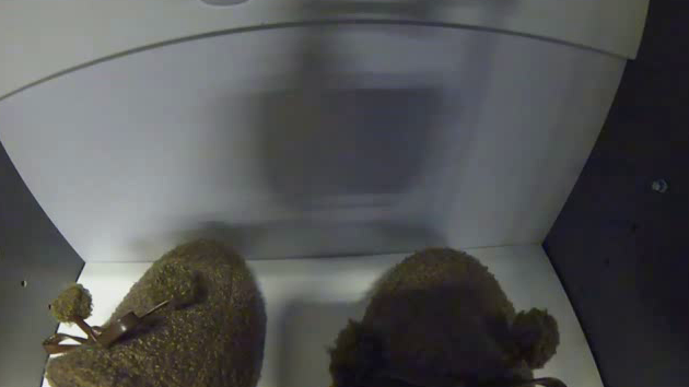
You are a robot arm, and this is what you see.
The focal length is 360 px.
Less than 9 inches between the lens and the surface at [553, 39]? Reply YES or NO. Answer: YES
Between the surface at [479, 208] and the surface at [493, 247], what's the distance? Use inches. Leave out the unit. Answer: 1.8
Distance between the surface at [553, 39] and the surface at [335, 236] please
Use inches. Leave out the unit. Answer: 6.1
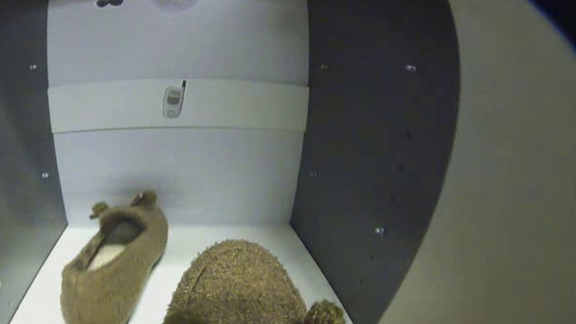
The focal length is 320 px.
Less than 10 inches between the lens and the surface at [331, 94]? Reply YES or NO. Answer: NO
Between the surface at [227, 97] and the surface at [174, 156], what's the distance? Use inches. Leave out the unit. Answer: 4.4
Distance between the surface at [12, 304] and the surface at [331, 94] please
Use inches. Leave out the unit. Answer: 16.3
